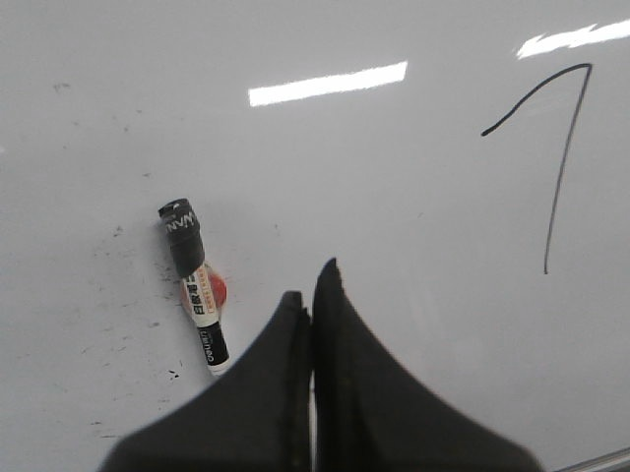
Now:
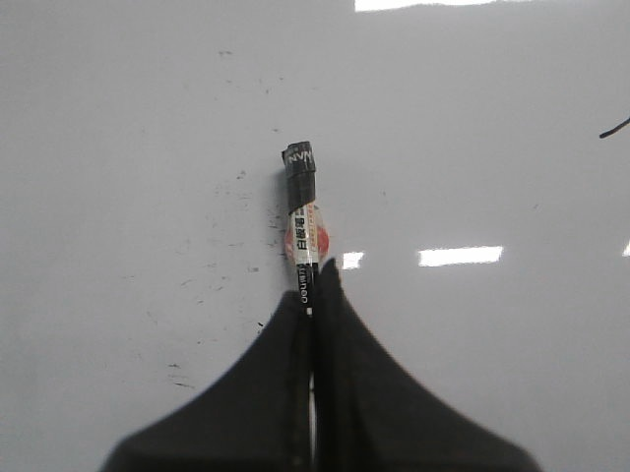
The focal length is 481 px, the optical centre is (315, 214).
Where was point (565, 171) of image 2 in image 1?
[449, 174]
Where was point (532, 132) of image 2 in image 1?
[417, 138]
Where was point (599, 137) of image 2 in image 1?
[481, 135]
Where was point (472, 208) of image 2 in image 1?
[362, 225]
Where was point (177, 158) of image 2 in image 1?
[37, 227]
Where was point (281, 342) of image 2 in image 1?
on the gripper
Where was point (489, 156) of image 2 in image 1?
[377, 170]
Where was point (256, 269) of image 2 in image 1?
[156, 324]
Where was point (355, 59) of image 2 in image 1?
[222, 79]
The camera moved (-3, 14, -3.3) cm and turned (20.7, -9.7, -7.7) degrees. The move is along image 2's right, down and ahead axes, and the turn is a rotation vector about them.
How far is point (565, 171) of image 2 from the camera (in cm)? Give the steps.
In image 1: (449, 174)
Lens distortion: small
With the camera's turn undone = (449, 174) rotated by (-20.7, 9.7, 7.7) degrees = (543, 382)
Parallax in y = 382 - 171 = 211 px
Pixels from centre = 382 - 214 = 168 px
Depth = (focal length * move down - pixels from centre * move ahead) / parallax = (481 * 14 - 168 * (-3.3)) / 211 = (6734 - (-554.4)) / 211 = 7288.4 / 211 = 34.5 cm
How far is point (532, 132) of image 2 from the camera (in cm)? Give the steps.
In image 1: (417, 138)
Lens distortion: small
With the camera's turn undone = (417, 138) rotated by (-20.7, 9.7, 7.7) degrees = (507, 336)
Parallax in y = 336 - 132 = 204 px
Pixels from centre = 336 - 214 = 122 px
Depth = (focal length * move down - pixels from centre * move ahead) / parallax = (481 * 14 - 122 * (-3.3)) / 204 = (6734 - (-402.6)) / 204 = 7136.6 / 204 = 35.0 cm
